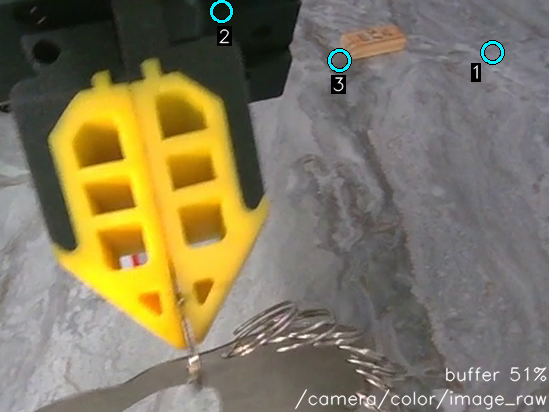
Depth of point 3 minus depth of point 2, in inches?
16.1
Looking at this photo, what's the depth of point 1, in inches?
22.9
